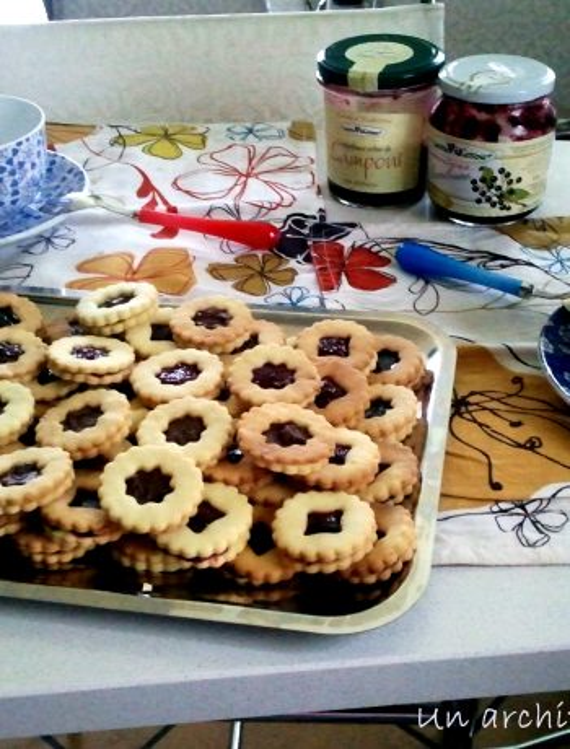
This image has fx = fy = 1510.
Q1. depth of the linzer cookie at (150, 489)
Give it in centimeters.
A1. About 75.3 cm.

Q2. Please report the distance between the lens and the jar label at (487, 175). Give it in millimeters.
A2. I'd estimate 961 mm.

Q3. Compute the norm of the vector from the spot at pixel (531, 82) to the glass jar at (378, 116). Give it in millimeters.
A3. It comes to 101 mm.

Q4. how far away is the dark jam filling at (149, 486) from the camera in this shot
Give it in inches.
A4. The camera is 29.7 in from the dark jam filling at (149, 486).

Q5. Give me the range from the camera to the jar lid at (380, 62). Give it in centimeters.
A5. I'd say 97.9 cm.

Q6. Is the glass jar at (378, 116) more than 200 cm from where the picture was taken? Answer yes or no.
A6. no

